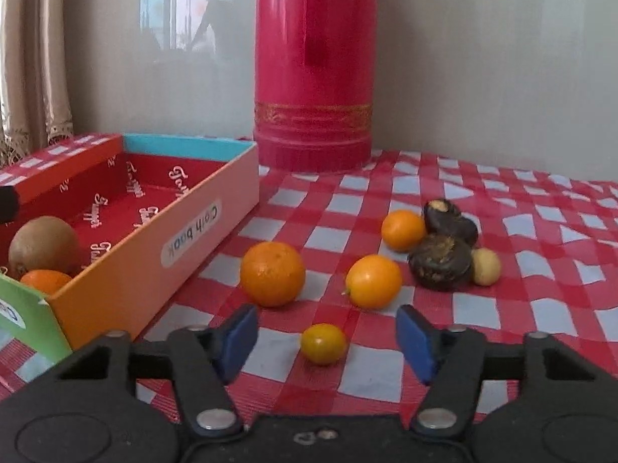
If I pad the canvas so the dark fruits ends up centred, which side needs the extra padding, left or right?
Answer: right
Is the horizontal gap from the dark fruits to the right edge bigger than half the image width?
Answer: no
